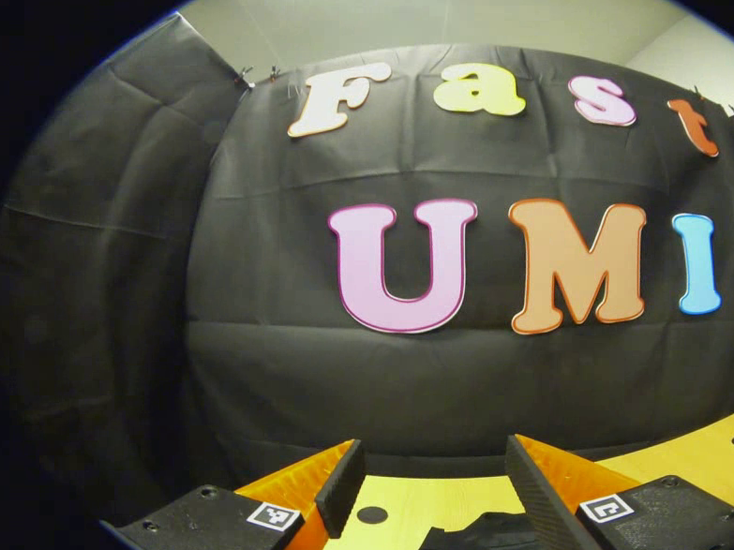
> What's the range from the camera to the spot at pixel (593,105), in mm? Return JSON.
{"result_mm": 483}
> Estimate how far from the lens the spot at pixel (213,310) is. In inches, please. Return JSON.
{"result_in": 25.7}
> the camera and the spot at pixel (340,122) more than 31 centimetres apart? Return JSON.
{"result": true}
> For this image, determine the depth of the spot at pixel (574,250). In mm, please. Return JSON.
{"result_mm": 460}
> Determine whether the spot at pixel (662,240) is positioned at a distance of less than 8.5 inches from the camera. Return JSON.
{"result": false}
